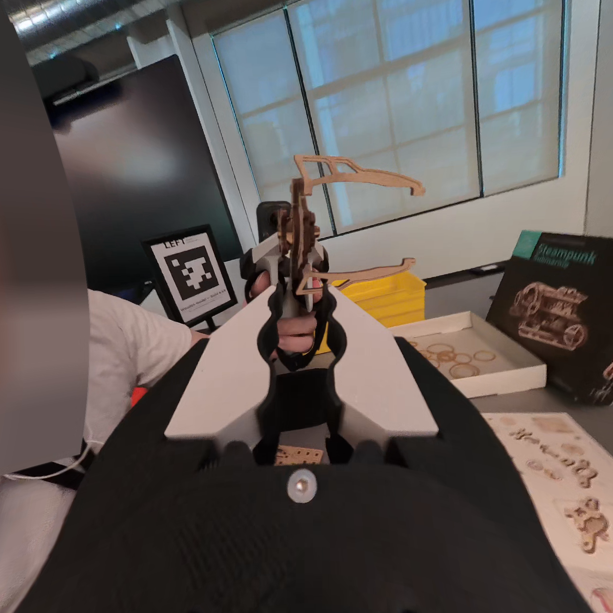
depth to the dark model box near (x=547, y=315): 334 mm
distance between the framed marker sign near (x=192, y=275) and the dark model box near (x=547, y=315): 900 mm
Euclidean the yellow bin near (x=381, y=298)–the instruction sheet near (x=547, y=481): 329 mm
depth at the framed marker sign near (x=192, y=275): 883 mm
